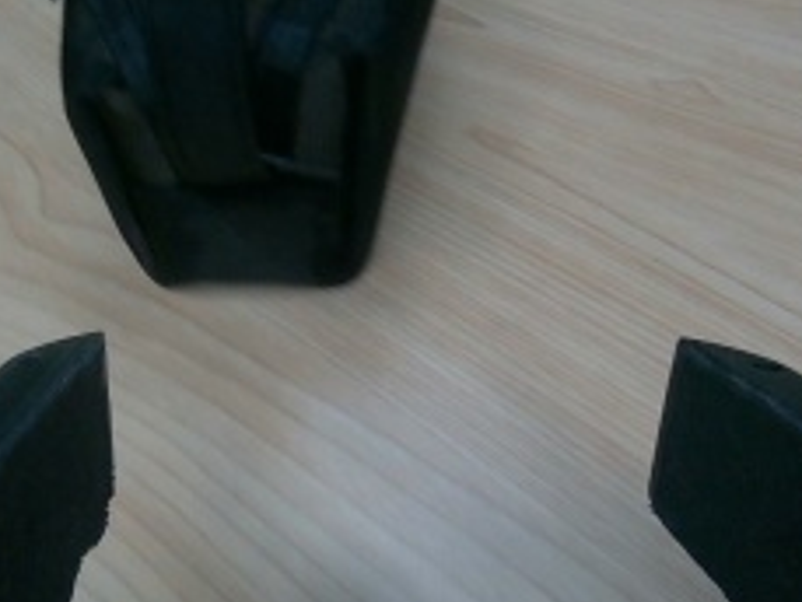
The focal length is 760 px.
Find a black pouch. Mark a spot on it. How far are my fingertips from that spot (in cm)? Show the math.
Where the fingertips would meet: pixel (367, 393), depth: about 11.2 cm
Black pouch: pixel (239, 50), depth: about 14.0 cm
Forward = object depth - fingertip depth = 14.0 - 11.2 = 2.8 cm
Right of the fingertips: about -2.1 cm
Down from the fingertips: about -6.1 cm
Total distance = sqrt(forward^2 + right^2 + down^2) = sqrt(2.8^2 + (-2.1)^2 + (-6.1)^2) = 7.0 cm
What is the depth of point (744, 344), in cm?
17.0
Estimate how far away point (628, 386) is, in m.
0.165
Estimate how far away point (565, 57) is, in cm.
25.1
